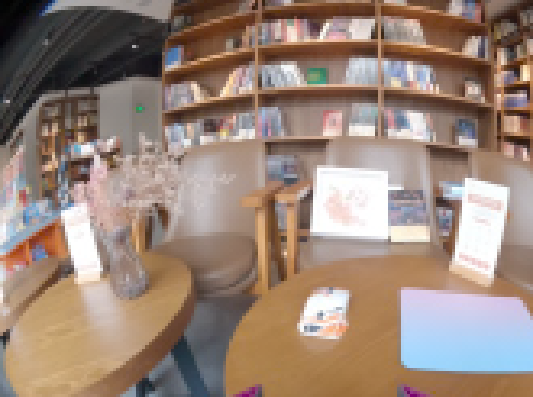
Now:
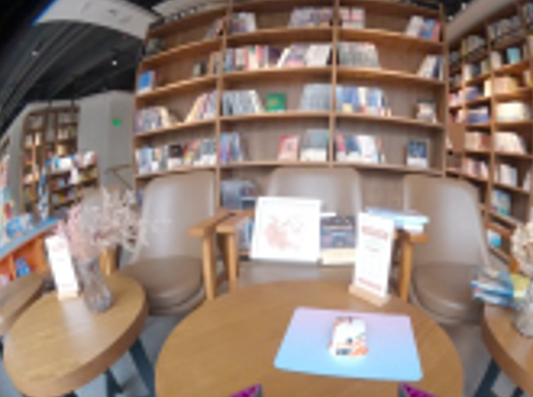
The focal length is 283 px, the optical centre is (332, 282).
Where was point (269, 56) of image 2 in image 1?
[309, 29]
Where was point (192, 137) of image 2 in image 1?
[227, 112]
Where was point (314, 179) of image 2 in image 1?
[377, 149]
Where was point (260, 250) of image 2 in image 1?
[321, 225]
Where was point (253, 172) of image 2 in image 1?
[296, 148]
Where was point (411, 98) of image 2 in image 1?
[458, 77]
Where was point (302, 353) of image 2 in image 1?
[423, 346]
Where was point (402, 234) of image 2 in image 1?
hidden
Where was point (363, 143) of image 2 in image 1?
[413, 120]
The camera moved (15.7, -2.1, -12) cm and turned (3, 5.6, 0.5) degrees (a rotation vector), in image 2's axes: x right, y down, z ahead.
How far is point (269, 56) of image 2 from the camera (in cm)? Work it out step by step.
Match in image 1: (309, 29)
Lens distortion: too large to triangulate
Depth ~ 154.2 cm
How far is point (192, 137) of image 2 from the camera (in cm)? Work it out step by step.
Match in image 1: (227, 112)
Lens distortion: too large to triangulate
Depth ~ 194.7 cm
